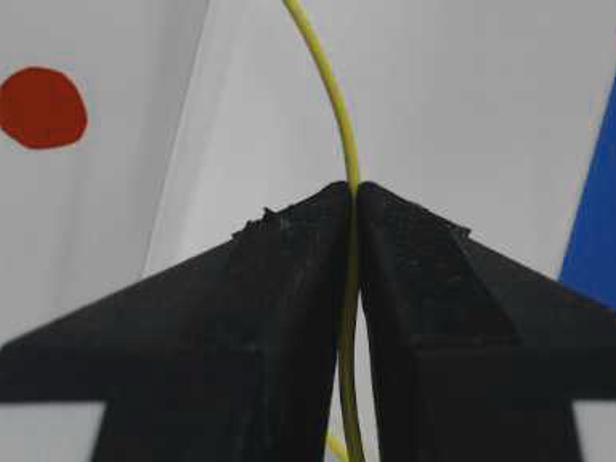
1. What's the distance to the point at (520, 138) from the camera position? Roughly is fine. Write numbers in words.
Twenty-two centimetres
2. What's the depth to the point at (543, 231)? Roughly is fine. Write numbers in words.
Twenty-three centimetres
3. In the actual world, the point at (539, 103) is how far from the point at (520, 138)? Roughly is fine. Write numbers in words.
One centimetre
